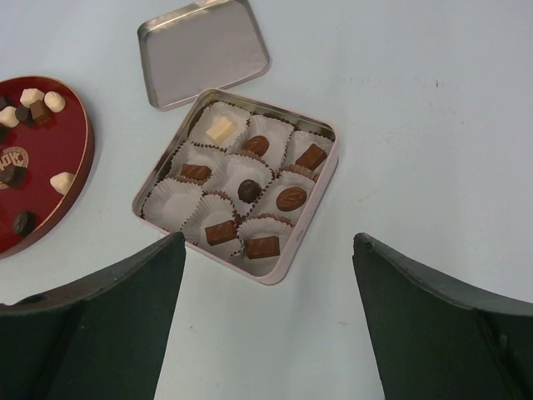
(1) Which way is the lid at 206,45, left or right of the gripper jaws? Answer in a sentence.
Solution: The lateral correction needed for the lid at 206,45 is to the left.
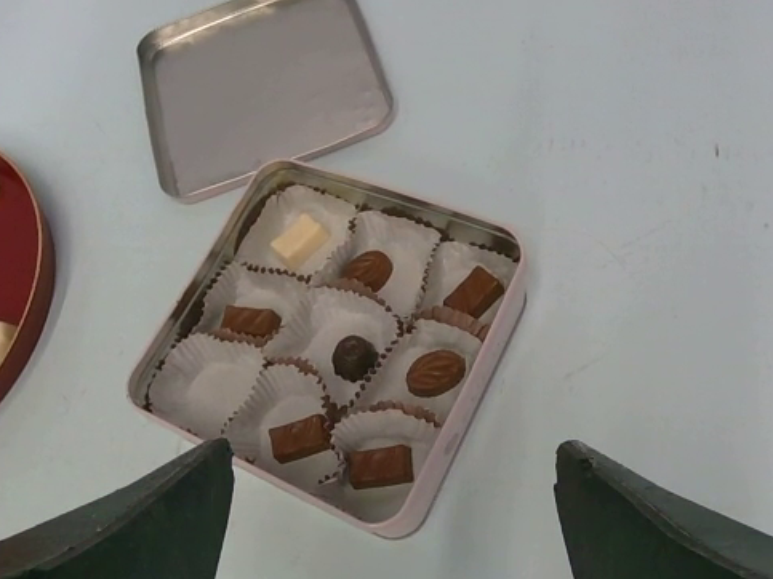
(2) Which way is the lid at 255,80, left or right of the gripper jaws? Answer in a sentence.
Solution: The lateral correction needed for the lid at 255,80 is to the left.
